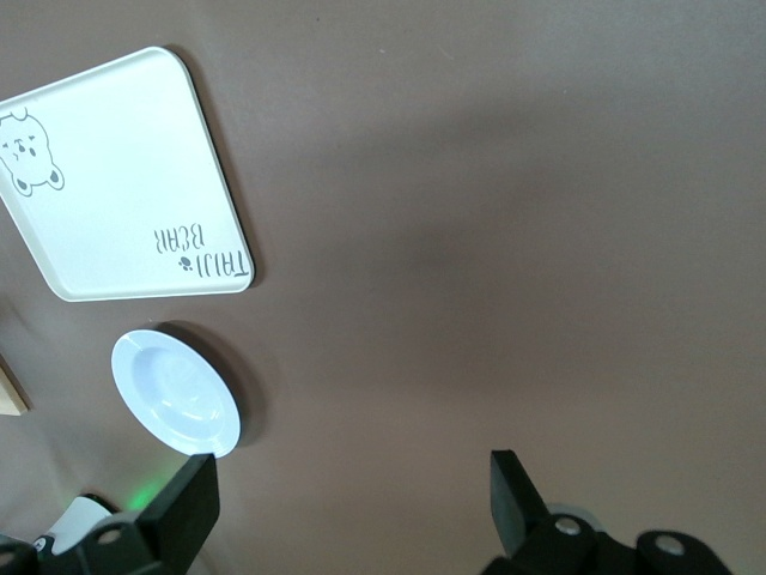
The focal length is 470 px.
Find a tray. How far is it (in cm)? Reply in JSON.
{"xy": [115, 194], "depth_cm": 56.2}
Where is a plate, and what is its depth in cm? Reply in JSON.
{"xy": [174, 392], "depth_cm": 67.9}
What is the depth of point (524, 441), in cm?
50.0
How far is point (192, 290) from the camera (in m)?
0.58
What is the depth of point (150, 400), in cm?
69.2
